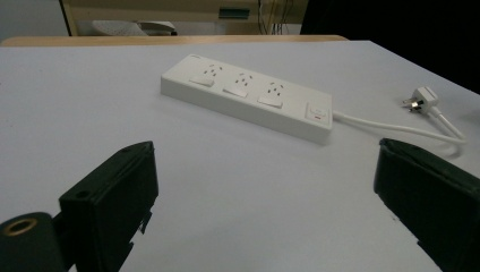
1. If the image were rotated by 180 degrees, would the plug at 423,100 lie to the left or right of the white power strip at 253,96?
left
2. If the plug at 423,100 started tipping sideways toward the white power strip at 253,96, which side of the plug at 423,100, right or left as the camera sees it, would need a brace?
left
